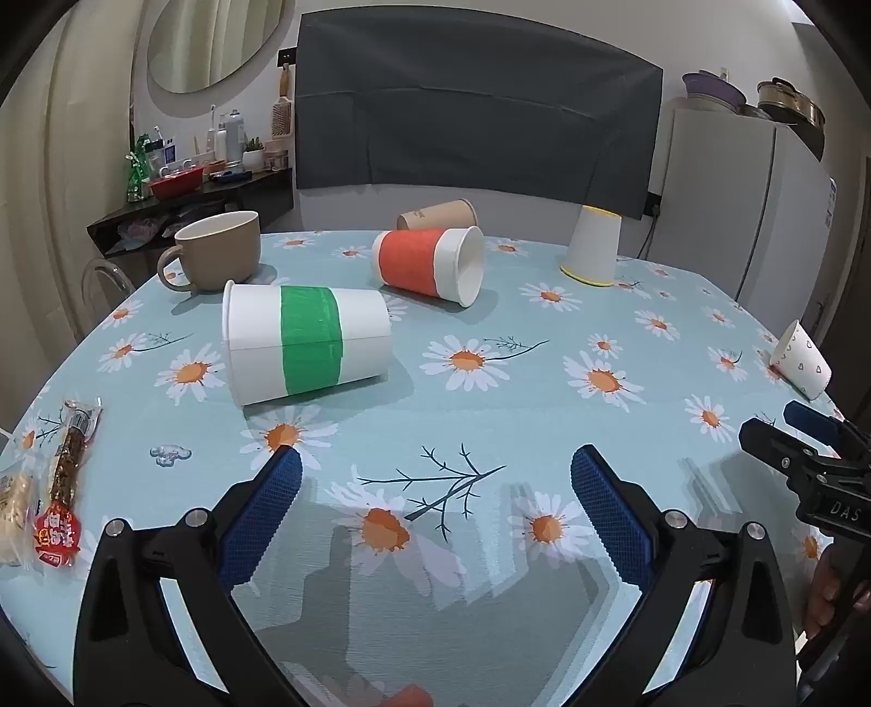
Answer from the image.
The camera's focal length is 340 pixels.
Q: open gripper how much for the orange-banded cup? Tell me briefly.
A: Best guess: 2.2 inches.
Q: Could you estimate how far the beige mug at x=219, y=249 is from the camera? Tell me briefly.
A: Its depth is about 10.5 inches.
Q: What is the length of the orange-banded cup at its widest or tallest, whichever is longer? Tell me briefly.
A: I'd put the orange-banded cup at 4.2 inches.
